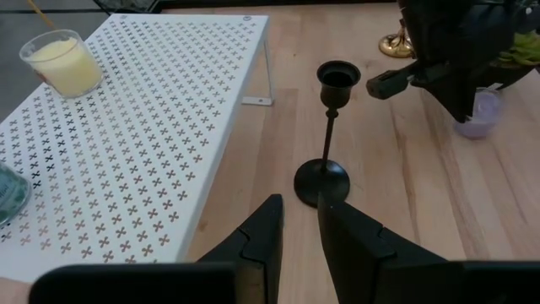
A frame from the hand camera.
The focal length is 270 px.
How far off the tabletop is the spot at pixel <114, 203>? 0.139 metres
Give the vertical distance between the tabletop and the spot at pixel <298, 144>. 0.000 metres
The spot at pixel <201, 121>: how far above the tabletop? 0.138 metres
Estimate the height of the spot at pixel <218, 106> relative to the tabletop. 0.138 metres
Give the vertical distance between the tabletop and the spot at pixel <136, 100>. 0.139 metres
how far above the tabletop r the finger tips 0.206 metres
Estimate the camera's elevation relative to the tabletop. 0.306 metres
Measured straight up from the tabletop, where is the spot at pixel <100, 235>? 0.138 metres
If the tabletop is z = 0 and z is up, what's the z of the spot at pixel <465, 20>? 0.154 metres
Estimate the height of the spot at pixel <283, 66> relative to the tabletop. 0.000 metres
